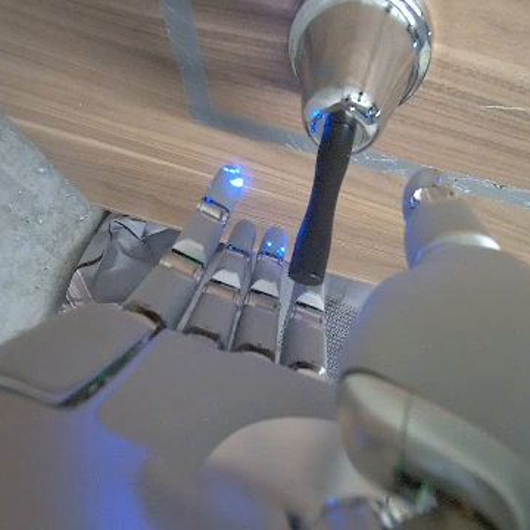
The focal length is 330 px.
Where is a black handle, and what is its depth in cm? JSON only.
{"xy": [312, 245], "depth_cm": 13.2}
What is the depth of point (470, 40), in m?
0.158
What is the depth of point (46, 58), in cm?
24.3
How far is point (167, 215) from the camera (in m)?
0.458
